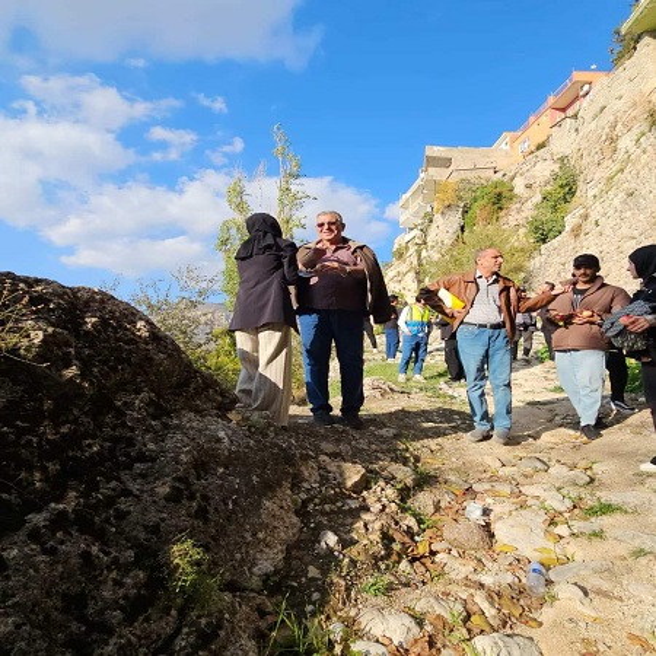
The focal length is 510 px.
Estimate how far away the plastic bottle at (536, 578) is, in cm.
250.8
